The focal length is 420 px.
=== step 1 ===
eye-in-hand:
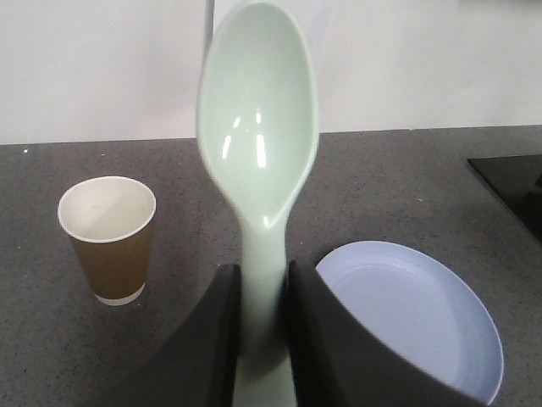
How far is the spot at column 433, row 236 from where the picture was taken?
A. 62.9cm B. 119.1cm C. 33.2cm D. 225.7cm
A

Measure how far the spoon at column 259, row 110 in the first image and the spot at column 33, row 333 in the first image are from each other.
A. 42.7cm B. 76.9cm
A

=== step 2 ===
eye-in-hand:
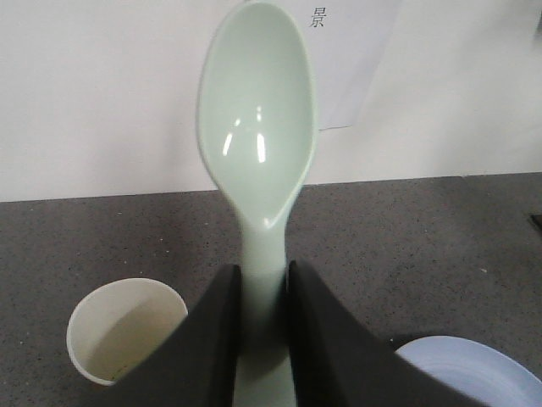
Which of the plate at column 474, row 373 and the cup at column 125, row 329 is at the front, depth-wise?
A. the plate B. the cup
B

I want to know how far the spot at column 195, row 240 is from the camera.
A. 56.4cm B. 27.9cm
A

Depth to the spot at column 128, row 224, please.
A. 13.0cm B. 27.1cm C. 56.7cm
C

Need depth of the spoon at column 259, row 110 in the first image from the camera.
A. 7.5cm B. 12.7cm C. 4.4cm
B

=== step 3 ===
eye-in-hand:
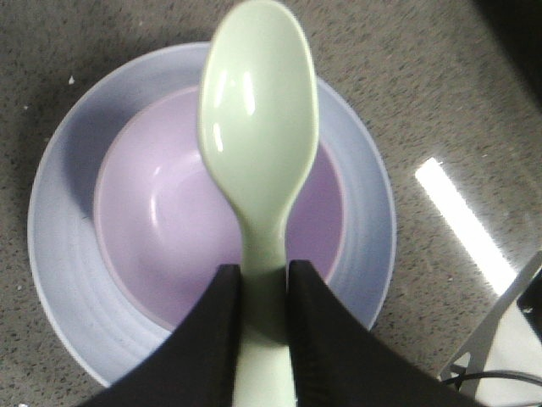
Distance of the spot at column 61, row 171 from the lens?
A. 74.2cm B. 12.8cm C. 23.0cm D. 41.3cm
C

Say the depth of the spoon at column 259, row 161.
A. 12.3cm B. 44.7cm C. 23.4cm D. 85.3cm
A

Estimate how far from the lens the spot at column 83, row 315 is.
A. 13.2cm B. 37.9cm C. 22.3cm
C

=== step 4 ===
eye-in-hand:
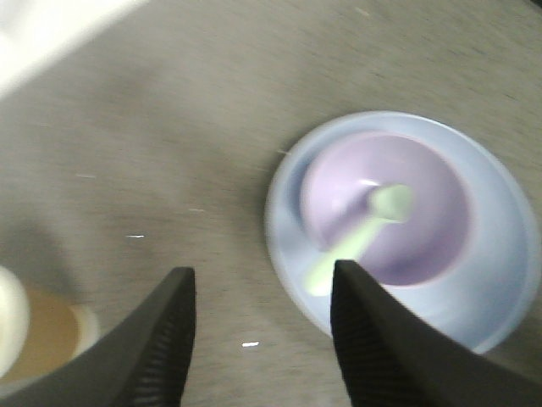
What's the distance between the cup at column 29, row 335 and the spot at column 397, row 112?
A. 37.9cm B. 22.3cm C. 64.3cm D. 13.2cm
A

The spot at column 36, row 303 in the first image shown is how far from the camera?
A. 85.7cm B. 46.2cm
B

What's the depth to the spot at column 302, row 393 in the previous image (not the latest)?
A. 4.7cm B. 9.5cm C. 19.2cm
B

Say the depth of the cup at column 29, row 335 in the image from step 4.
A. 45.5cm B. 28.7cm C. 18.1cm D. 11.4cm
B

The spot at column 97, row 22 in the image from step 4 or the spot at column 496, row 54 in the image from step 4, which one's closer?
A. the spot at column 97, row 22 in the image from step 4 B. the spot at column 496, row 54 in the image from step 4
B

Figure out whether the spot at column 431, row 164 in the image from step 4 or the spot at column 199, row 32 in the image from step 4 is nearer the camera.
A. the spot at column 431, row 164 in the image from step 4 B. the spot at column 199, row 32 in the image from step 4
A

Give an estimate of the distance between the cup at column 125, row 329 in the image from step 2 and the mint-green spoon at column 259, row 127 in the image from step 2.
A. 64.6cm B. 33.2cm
B

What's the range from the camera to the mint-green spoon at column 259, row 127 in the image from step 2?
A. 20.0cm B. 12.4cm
B

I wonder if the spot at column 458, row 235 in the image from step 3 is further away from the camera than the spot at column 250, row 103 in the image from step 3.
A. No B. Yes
B

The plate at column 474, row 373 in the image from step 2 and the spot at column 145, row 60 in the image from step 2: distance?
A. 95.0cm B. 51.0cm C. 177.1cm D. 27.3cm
B

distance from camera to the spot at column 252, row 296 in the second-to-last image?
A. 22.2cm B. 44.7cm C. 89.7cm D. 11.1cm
D

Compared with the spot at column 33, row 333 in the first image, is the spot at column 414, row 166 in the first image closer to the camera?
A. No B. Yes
A

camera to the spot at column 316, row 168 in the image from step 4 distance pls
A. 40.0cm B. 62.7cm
A

